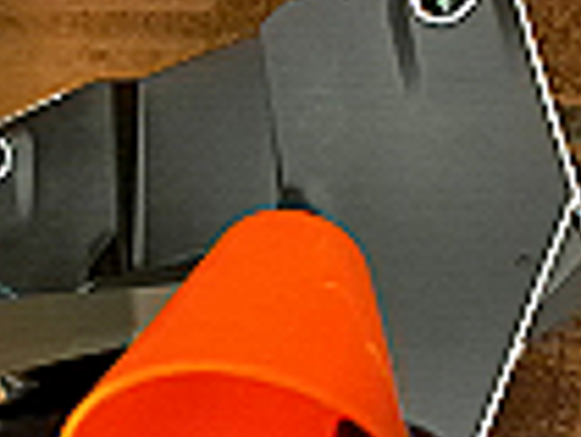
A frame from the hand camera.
Q: Say the depth of the orange bowl at x=257, y=373.
(a) 22 millimetres
(b) 45 millimetres
(c) 95 millimetres
(d) 198 millimetres
A: (c) 95 millimetres
Q: Which one is more distant from the lens: the point at x=8, y=428 or the point at x=58, y=279?
(a) the point at x=8, y=428
(b) the point at x=58, y=279
A: (b) the point at x=58, y=279
Q: Estimate the distance between the camera and the point at x=257, y=2.
(a) 445 millimetres
(b) 665 millimetres
(c) 298 millimetres
A: (b) 665 millimetres
Q: Tell me how far into the scene the point at x=229, y=2 sits, measured from the camera.
(a) 2995 millimetres
(b) 686 millimetres
(c) 1434 millimetres
(d) 6257 millimetres
A: (b) 686 millimetres
Q: Work out how far the orange bowl at x=257, y=373 is from the point at x=229, y=2.
(a) 2202 millimetres
(b) 378 millimetres
(c) 1223 millimetres
(d) 680 millimetres
A: (d) 680 millimetres
